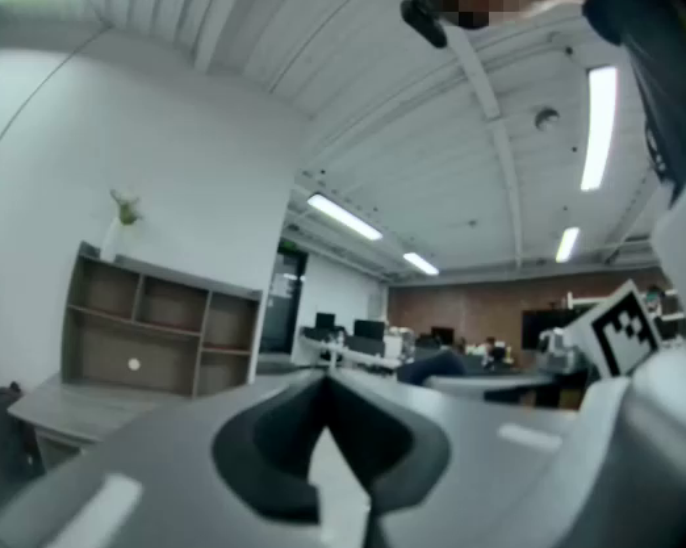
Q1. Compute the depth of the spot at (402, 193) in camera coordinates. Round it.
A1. The distance between the lens and the spot at (402, 193) is 2.33 m.

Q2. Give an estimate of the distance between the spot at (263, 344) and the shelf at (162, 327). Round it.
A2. The distance from the spot at (263, 344) to the shelf at (162, 327) is 3.21 m.

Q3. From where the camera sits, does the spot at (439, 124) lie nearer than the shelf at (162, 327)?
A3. no

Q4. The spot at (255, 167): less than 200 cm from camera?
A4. yes

